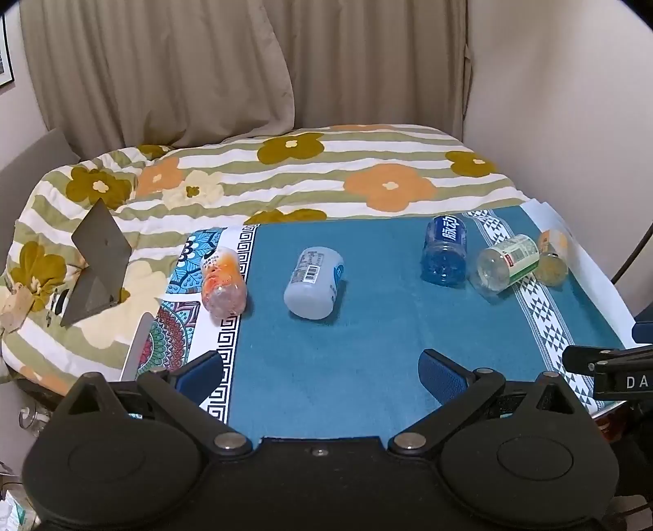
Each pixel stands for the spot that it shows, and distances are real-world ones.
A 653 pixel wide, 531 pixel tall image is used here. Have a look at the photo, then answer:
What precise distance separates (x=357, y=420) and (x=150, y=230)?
0.89 metres

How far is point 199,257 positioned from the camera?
478 mm

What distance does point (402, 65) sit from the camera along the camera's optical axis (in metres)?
1.21

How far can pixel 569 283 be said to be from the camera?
385mm

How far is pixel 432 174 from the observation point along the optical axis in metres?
0.97

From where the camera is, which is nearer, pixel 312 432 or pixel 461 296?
pixel 312 432

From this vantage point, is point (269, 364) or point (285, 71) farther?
point (285, 71)

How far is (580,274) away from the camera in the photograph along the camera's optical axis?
0.35 metres

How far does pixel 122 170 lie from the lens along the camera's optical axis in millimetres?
1157

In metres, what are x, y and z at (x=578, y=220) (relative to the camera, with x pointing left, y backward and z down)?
(-0.874, -0.742, -0.211)

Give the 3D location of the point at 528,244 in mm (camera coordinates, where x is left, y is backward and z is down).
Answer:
(-300, -367, -55)

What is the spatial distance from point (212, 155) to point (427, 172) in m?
0.87

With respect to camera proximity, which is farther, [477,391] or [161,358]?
[161,358]

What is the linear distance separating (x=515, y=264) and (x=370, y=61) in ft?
4.44

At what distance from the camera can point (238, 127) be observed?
133.5 cm

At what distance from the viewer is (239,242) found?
0.50 metres

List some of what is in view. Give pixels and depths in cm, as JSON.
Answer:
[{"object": "grey stand", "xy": [98, 266], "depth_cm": 60.5}, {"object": "blue cup", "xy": [445, 250], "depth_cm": 36.8}, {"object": "teal cloth", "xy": [347, 347], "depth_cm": 35.3}, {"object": "white cup", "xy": [314, 283], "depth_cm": 34.6}, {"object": "green-and-white labelled cup", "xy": [508, 264], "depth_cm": 34.8}, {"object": "orange cup", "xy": [223, 286], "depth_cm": 35.7}]

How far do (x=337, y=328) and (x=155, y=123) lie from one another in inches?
61.26
